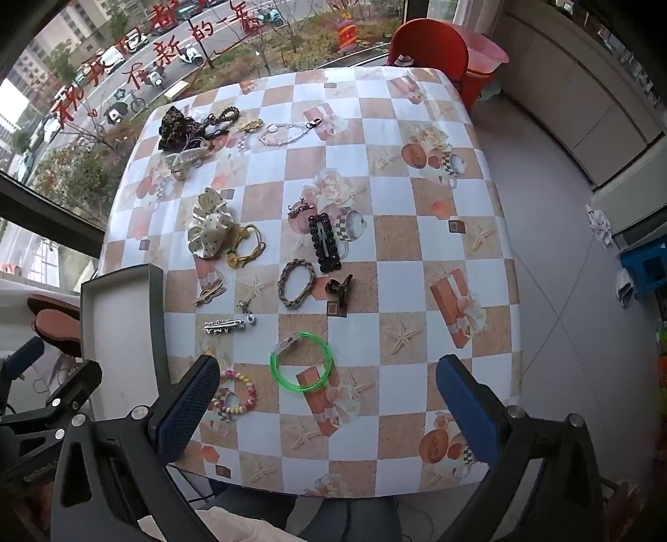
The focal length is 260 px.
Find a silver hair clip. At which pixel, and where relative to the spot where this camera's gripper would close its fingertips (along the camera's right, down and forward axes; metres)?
(224, 325), offset (-0.138, 0.019, 0.191)

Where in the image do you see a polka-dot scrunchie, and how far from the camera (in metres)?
[210, 227], 0.317 metres

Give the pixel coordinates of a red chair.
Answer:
[433, 45]

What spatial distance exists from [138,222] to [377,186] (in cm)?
42.7

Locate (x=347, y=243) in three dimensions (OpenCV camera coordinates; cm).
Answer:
(2.8, -5.5, 33.6)

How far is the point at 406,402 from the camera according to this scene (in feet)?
0.949

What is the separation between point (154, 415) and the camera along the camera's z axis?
0.064 metres

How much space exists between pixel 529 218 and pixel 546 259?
20.5 cm

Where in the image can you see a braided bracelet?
[296,284]

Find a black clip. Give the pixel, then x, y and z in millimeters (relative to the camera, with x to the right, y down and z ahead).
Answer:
(324, 242), at (-3, -56, 333)

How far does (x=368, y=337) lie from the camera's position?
311mm

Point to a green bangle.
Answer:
(300, 362)

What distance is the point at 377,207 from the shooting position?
342mm

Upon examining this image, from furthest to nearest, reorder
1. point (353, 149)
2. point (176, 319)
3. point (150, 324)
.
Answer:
1. point (353, 149)
2. point (176, 319)
3. point (150, 324)

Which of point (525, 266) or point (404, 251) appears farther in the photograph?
point (525, 266)

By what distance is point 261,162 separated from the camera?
0.375 meters

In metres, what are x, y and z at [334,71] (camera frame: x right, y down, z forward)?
(0.016, -0.462, 0.415)

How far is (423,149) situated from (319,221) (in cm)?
21.4

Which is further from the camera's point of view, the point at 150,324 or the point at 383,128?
the point at 383,128

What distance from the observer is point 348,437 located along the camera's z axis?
28.7cm

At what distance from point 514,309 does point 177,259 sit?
508 mm

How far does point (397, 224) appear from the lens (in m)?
0.335

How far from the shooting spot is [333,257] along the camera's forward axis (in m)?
0.330
